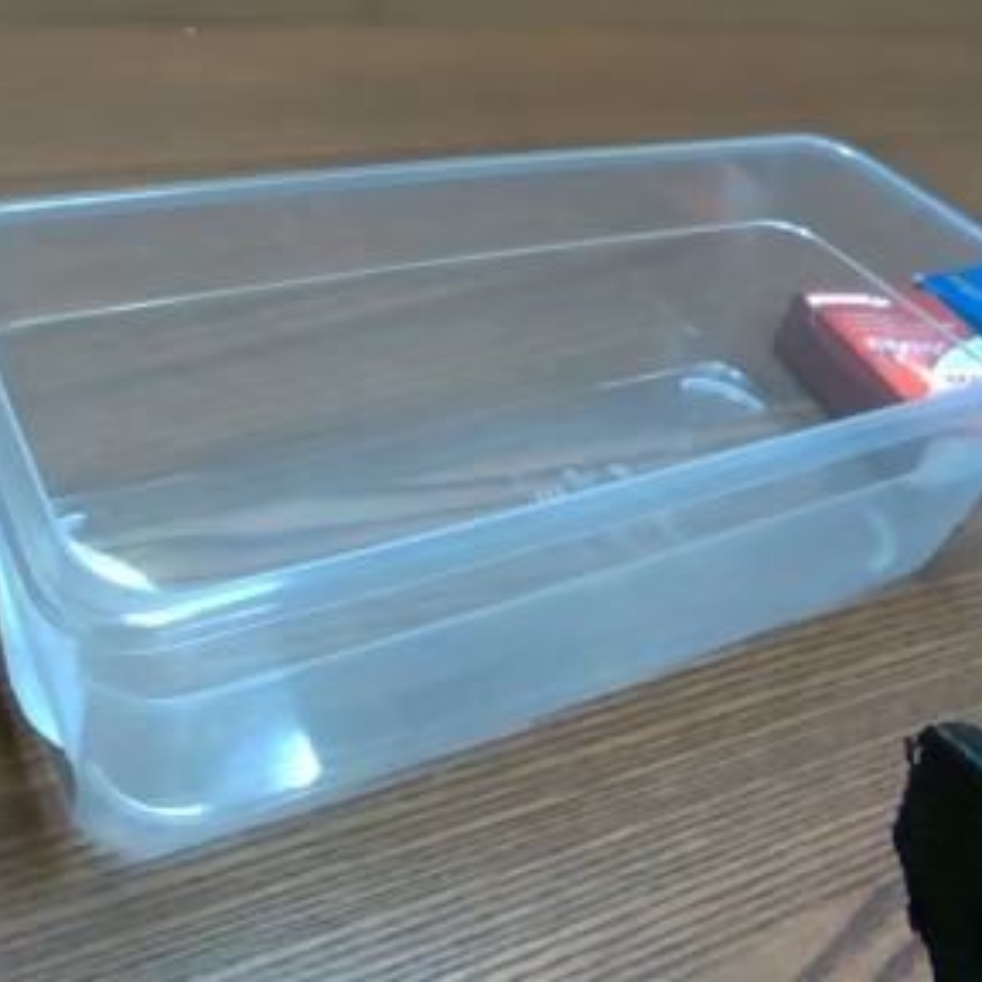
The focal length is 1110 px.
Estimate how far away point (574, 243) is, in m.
0.370
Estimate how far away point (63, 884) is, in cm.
23.9
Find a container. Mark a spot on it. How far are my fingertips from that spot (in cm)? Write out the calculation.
Where the fingertips would meet: at (358, 764), depth ≈ 9.5 cm
Container: at (414, 468), depth ≈ 36.5 cm
Forward = object depth - fingertip depth = 36.5 - 9.5 = 27.0 cm
Right of the fingertips ≈ 1.5 cm
Down from the fingertips ≈ -0.2 cm
Distance = √(forward² + right² + down²) = √(27.0² + 1.5² + (-0.2)²) = 27.0 cm
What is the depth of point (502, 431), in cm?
38.9
